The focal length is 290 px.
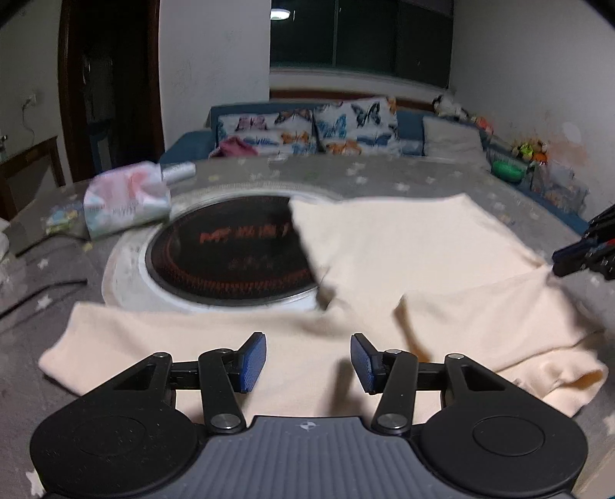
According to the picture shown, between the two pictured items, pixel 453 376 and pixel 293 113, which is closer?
pixel 453 376

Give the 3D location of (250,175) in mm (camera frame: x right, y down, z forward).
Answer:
(-102, -163, 464)

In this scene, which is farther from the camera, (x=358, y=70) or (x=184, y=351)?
(x=358, y=70)

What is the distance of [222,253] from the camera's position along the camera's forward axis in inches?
10.91

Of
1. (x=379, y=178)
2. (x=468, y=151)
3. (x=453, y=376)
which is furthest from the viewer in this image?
(x=468, y=151)

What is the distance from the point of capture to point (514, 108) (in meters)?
1.688

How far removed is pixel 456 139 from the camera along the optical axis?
6.187ft

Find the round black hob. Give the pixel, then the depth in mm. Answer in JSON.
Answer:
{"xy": [231, 253], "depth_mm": 276}

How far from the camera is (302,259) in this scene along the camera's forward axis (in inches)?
10.72

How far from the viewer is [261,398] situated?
14.4 centimetres

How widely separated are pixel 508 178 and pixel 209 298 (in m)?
2.270

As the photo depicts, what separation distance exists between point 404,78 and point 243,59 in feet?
5.775

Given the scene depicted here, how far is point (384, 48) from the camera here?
2.145m

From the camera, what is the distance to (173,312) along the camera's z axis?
0.207 metres

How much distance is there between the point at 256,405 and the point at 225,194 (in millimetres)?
330

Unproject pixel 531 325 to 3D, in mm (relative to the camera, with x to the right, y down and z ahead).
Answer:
(183, 46, 176)

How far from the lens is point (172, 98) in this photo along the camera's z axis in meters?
1.529

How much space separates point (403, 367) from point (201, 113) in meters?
2.085
